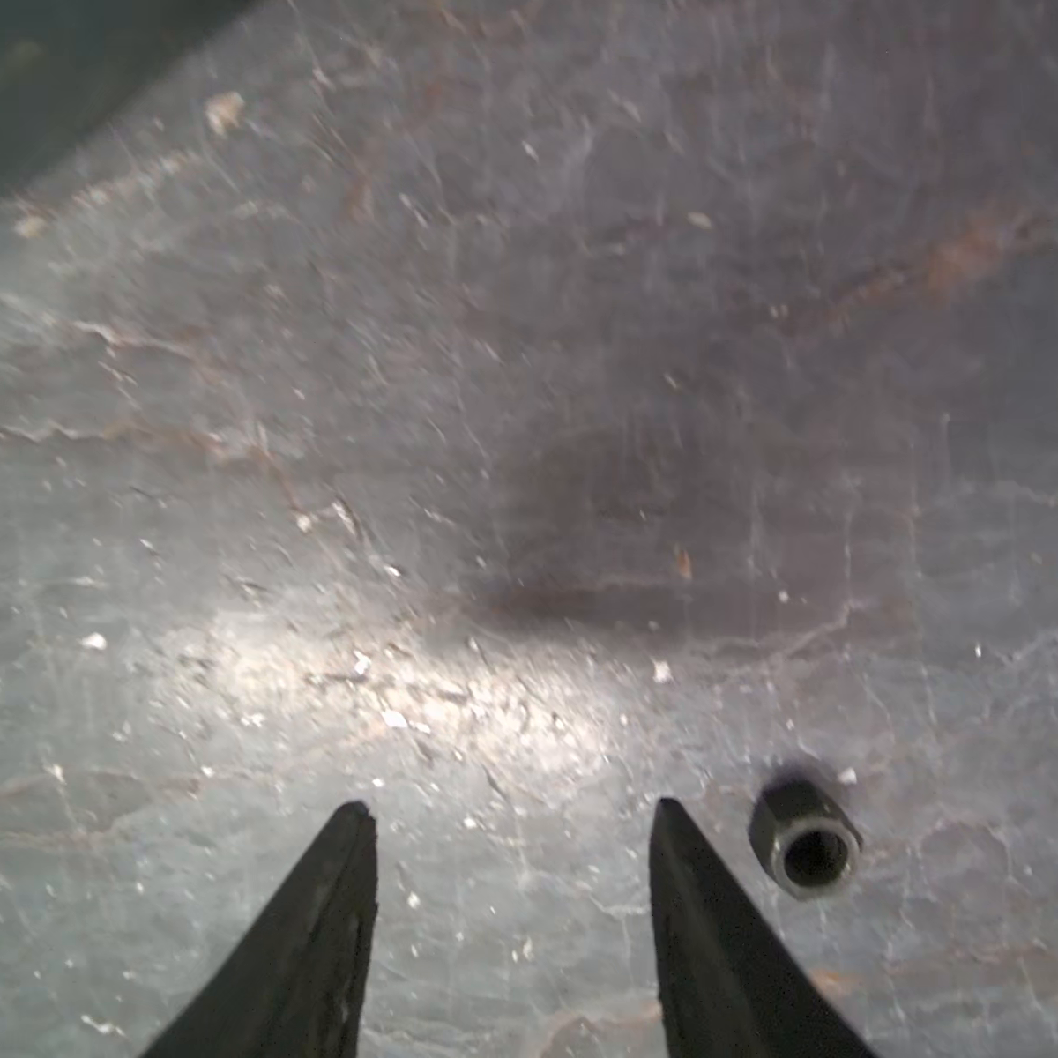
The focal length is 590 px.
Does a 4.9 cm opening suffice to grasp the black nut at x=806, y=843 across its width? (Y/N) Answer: Y.
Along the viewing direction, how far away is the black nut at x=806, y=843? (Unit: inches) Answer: 5.5
